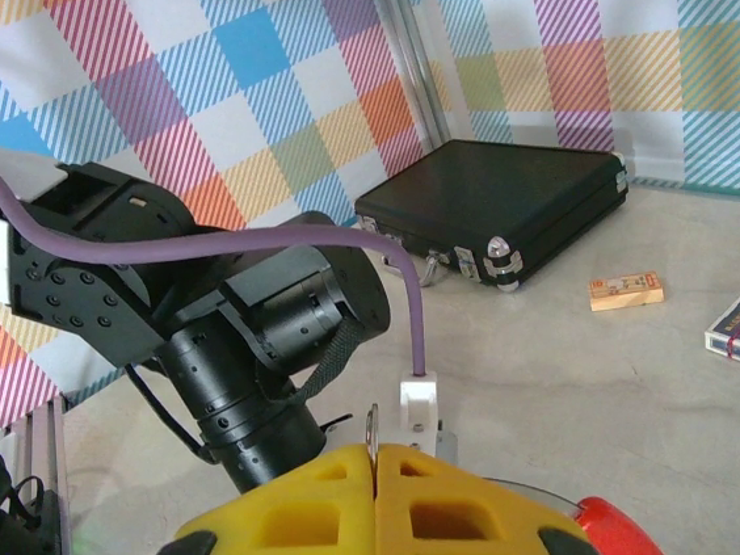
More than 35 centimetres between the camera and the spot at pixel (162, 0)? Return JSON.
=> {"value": true}
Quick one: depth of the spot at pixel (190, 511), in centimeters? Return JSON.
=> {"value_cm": 45.0}
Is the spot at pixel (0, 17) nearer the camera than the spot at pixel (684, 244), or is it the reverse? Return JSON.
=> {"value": "spot at pixel (684, 244)"}
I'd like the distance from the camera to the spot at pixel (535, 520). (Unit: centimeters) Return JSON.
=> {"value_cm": 6.5}
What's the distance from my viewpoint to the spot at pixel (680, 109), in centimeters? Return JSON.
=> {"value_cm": 57.0}
